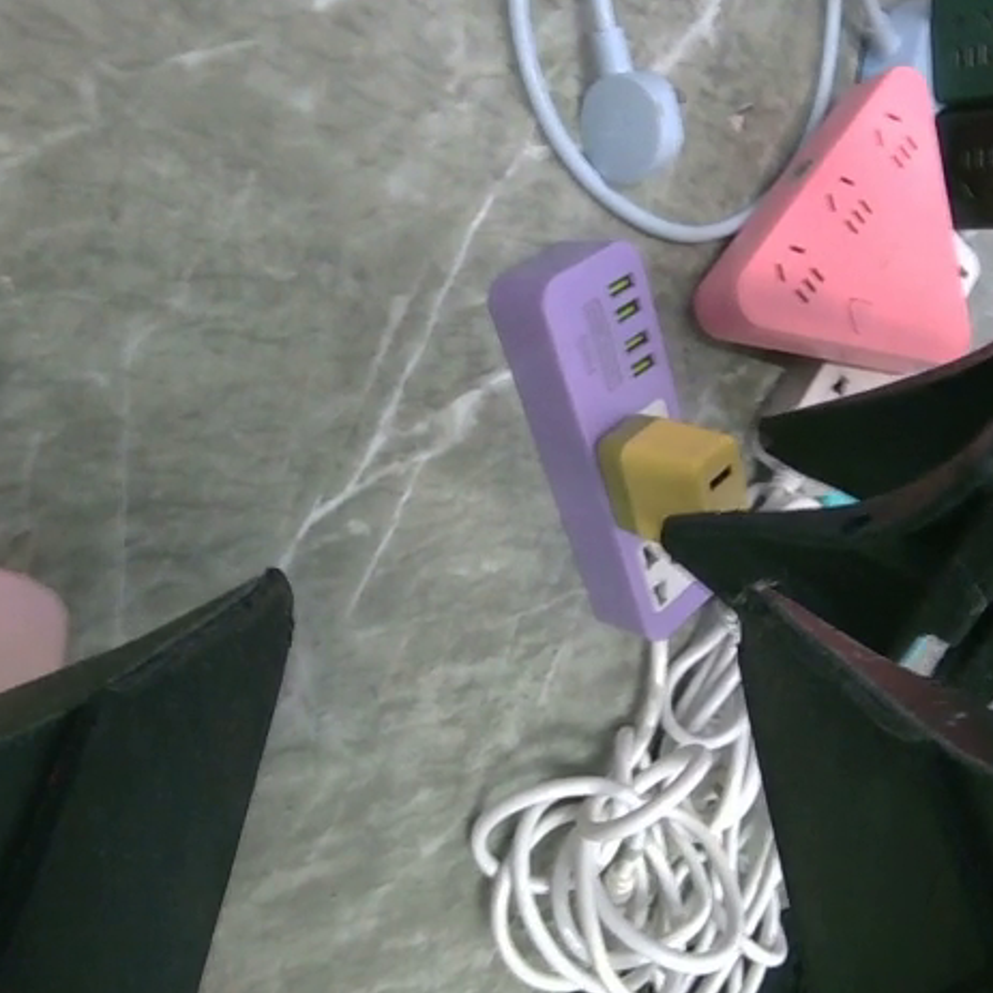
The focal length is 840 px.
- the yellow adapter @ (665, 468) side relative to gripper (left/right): right
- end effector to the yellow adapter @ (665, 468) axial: 10.2 cm
